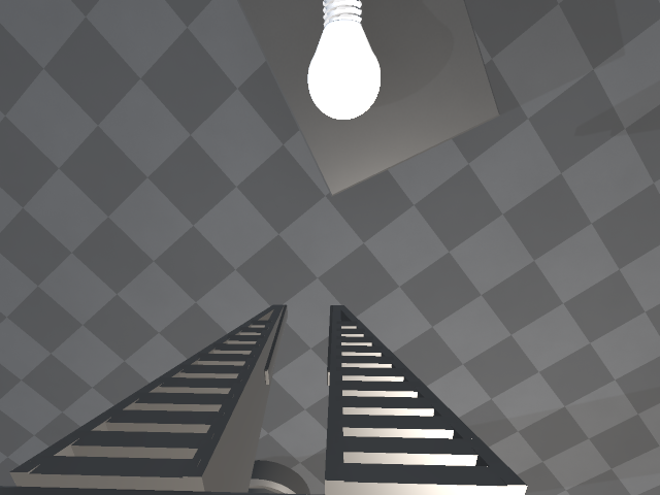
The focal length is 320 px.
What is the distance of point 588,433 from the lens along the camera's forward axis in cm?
26.5

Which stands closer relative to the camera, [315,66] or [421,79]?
[315,66]

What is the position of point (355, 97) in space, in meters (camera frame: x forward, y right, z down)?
(0.111, 0.009, -0.053)

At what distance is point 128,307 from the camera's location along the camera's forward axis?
0.243m

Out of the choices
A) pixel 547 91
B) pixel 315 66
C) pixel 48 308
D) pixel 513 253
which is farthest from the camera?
pixel 48 308

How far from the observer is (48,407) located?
274 mm

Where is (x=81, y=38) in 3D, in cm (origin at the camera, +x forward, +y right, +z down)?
(19.0, -14.9, -12.5)

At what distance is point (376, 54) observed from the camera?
129mm

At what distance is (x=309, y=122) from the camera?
0.137 metres

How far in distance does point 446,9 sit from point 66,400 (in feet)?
1.253

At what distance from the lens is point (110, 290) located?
0.239 metres

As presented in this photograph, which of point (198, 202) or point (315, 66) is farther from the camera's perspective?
point (198, 202)

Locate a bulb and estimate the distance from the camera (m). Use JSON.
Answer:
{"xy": [343, 64], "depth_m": 0.106}

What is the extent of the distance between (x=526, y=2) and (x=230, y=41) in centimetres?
17.0

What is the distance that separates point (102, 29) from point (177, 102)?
2.21 inches

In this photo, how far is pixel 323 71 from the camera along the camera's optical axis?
0.357 feet

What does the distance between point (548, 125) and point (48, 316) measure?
0.381 m

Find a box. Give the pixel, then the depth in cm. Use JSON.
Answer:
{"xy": [414, 87], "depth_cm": 13.2}

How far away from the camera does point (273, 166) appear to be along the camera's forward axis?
0.208 meters
